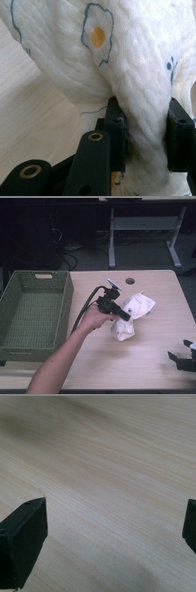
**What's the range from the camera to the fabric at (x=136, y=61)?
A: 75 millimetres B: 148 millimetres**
A

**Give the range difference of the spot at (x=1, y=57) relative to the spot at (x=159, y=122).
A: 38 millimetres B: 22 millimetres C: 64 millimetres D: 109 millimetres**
D

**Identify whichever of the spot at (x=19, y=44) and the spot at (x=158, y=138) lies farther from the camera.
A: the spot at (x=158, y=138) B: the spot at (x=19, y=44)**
B

